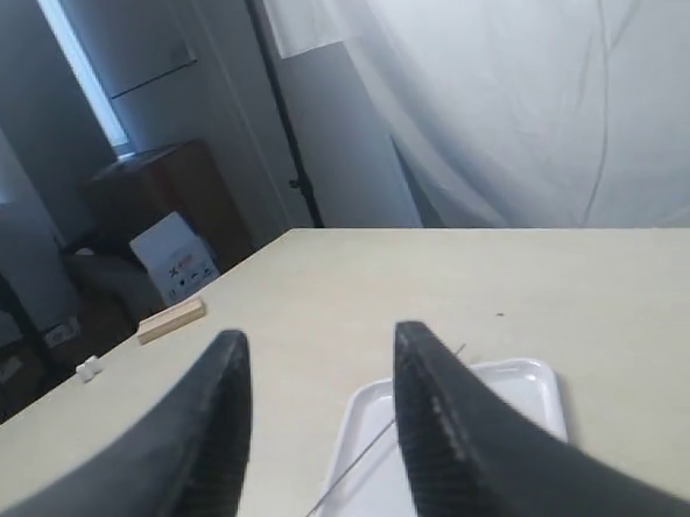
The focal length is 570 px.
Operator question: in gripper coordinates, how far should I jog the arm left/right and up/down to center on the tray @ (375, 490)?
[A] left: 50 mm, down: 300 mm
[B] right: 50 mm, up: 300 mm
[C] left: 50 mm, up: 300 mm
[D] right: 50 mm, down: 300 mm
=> [D]
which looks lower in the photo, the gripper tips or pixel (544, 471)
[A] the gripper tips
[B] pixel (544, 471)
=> [B]
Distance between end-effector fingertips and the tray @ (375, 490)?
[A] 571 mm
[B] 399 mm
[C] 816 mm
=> [B]
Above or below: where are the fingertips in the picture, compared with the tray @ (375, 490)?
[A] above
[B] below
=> [A]
